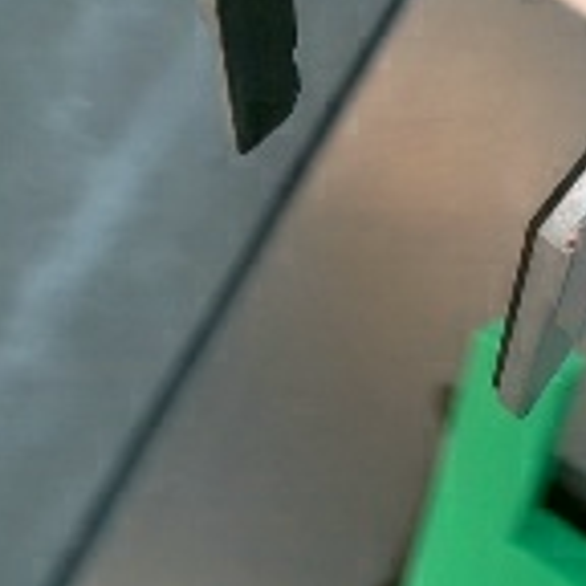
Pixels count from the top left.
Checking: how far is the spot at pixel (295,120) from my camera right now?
It's 38.1 centimeters away.
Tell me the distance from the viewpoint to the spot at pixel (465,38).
Close to 38.2 centimeters.
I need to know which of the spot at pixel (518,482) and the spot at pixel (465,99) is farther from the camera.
The spot at pixel (465,99) is deeper.
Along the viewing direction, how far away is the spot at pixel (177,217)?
35.8 centimeters, roughly.
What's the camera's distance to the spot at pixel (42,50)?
The spot at pixel (42,50) sits about 34.8 centimeters away.
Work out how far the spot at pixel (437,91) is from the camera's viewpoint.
Its depth is about 37.3 centimeters.
